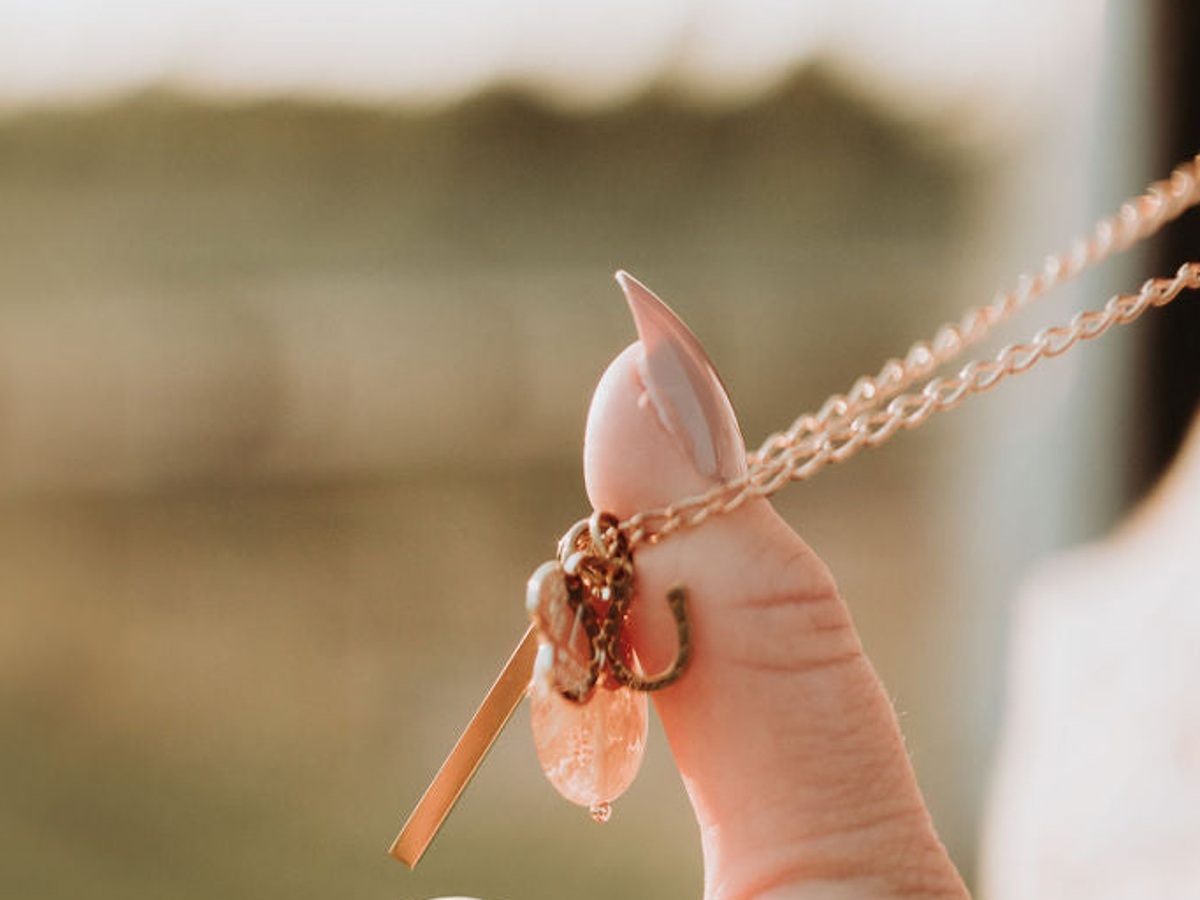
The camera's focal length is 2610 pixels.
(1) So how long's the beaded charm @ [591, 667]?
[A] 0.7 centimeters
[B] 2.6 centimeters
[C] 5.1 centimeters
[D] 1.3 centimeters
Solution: B
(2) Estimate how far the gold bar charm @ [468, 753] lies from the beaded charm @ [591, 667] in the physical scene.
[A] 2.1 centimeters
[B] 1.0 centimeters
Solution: A
